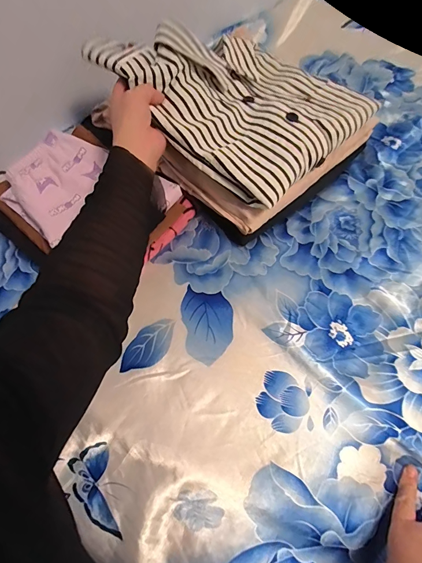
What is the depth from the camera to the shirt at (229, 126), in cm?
50.6
